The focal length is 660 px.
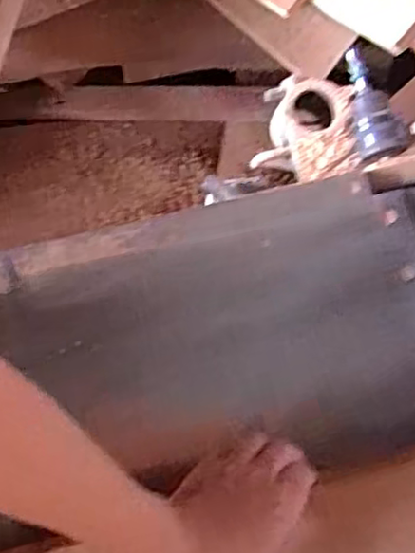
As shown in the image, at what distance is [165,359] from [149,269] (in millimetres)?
83

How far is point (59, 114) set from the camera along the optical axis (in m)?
1.21

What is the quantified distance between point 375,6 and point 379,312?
1.916ft

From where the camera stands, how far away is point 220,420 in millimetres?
602

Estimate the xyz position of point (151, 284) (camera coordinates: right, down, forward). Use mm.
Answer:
(-53, 5, 609)

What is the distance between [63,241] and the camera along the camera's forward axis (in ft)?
1.95

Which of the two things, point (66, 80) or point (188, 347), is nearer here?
point (188, 347)

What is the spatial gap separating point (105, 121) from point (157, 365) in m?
0.75

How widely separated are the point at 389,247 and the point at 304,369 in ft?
0.46

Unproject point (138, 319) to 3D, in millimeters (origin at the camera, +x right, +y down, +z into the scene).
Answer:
(-65, 37, 605)

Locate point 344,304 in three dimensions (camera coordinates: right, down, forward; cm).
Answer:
(12.2, 2.2, 62.5)

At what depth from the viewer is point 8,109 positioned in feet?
3.92

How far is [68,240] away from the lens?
23.45 inches

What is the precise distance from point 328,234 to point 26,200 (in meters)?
0.78

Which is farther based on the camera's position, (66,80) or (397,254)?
(66,80)

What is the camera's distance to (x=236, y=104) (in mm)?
1232

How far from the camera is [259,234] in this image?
2.043ft

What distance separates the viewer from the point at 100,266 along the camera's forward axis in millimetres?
598

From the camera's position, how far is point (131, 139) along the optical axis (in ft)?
4.10

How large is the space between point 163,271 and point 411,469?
0.26 meters
